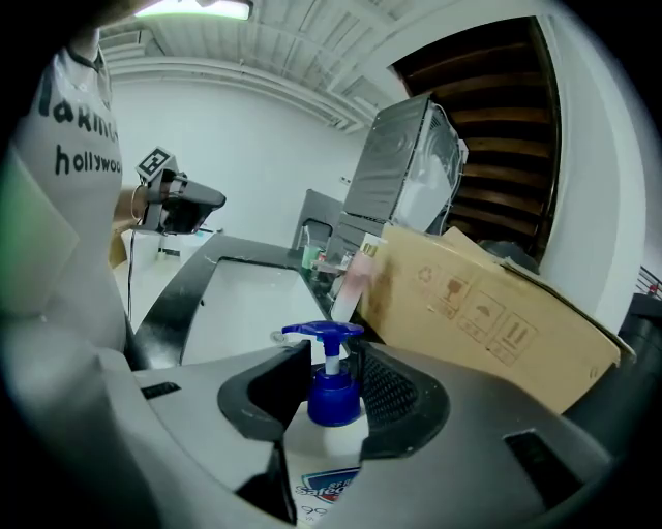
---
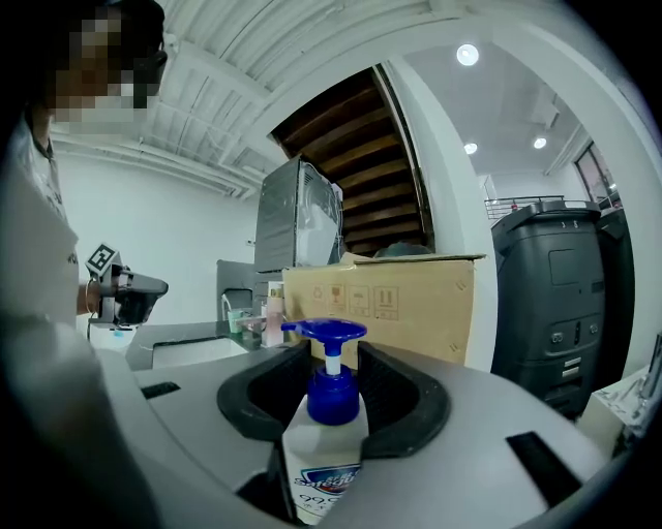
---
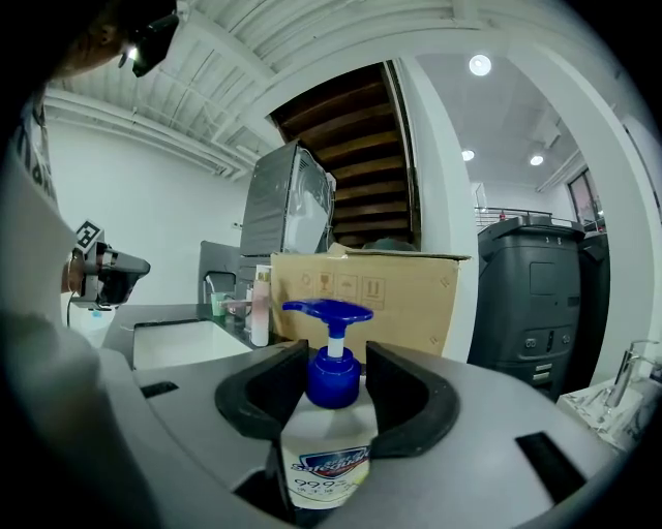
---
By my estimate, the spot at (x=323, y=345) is 40 cm from the camera.
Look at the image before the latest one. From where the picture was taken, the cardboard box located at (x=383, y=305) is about 31 cm away.
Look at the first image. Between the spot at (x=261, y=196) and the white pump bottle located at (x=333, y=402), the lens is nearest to the white pump bottle located at (x=333, y=402).
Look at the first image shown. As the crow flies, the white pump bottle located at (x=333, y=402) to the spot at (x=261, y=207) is 246 cm.
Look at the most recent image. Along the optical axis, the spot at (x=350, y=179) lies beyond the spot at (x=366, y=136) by 41 cm.
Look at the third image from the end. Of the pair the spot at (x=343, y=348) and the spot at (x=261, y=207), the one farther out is the spot at (x=261, y=207).
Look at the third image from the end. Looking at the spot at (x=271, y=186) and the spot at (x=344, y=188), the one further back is the spot at (x=344, y=188).
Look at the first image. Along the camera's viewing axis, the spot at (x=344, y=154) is 230 cm out.
